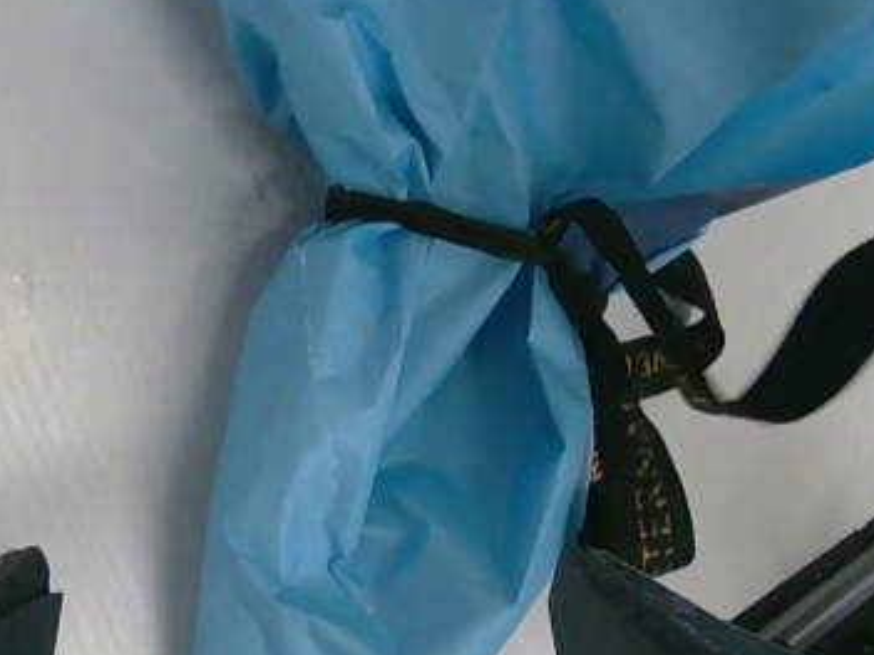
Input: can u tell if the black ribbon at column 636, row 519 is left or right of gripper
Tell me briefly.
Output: From what I can see, right.
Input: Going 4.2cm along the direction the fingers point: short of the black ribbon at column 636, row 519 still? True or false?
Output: true
